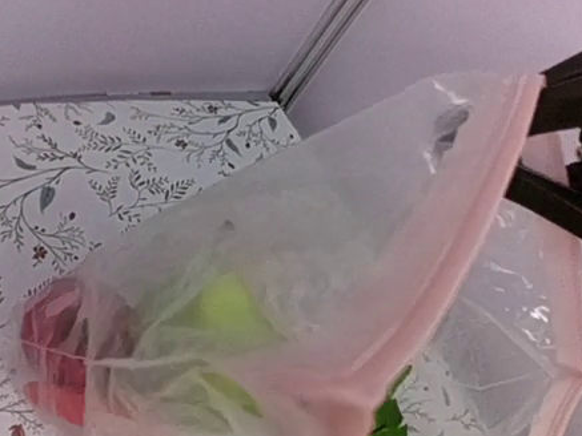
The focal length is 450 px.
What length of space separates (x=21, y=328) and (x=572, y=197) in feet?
1.182

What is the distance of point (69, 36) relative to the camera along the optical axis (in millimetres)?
424

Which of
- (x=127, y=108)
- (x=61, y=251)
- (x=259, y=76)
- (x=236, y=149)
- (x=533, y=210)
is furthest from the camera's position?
(x=259, y=76)

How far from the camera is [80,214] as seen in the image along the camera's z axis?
39.2cm

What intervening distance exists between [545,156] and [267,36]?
21.24 inches

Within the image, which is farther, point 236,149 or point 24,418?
point 236,149

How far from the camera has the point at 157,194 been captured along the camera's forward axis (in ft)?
1.494

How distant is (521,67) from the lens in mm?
469

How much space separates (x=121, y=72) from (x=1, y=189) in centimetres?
22.0

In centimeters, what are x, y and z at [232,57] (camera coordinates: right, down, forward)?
(-8.2, -22.2, 60.0)

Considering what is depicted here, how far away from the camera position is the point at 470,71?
513 mm

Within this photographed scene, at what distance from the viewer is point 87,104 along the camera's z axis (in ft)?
1.558

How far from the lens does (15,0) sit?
1.138ft

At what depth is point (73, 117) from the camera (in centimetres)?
45.4

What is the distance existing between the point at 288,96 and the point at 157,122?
26.2 cm

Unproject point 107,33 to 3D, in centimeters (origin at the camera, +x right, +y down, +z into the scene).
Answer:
(-20.5, -20.5, 45.0)

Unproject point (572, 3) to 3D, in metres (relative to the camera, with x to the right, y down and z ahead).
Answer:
(0.316, -0.247, 0.408)

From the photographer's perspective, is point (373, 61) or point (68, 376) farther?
point (373, 61)

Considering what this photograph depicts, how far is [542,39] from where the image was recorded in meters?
0.443

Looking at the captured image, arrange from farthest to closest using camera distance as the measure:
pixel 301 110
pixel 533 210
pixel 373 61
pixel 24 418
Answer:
pixel 301 110 > pixel 373 61 > pixel 24 418 > pixel 533 210

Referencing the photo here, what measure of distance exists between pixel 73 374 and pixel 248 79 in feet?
1.650

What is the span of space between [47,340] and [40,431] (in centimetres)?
6.8
